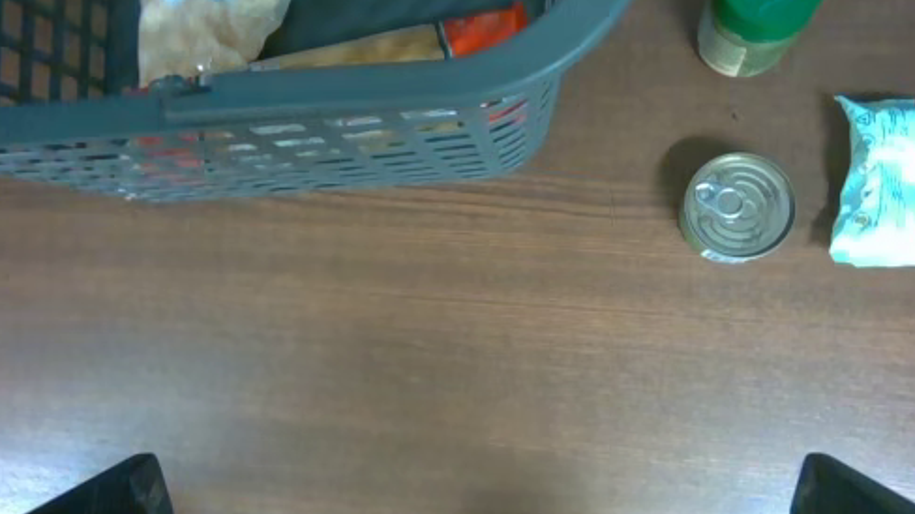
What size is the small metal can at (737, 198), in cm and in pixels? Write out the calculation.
Physical size ~ 7.8 cm
Endpoints: (737, 152), (737, 263)
Size in pixels = 263 - 152 = 111 px
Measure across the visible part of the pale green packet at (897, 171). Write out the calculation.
Physical size ~ 11.7 cm
Endpoints: (893, 265), (901, 100)
Size in pixels = sqrt((901 - 893)**2 + (265 - 100)**2) = 165 px
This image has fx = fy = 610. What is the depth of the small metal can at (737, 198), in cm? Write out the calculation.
Depth = focal length * physical size / size in pixels = 610 * 7.8 / 111 = 42.9 cm
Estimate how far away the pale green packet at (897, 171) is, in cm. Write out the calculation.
Depth = focal length * physical size / size in pixels = 610 * 11.7 / 165 = 43.3 cm
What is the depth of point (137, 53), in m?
0.50
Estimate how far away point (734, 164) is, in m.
0.43
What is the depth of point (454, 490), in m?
0.46
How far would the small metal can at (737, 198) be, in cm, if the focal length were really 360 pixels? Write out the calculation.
Depth = focal length * physical size / size in pixels = 360 * 7.8 / 111 = 25.3 cm
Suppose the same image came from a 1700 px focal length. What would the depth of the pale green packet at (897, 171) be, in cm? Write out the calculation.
Depth = focal length * physical size / size in pixels = 1700 * 11.7 / 165 = 120.5 cm
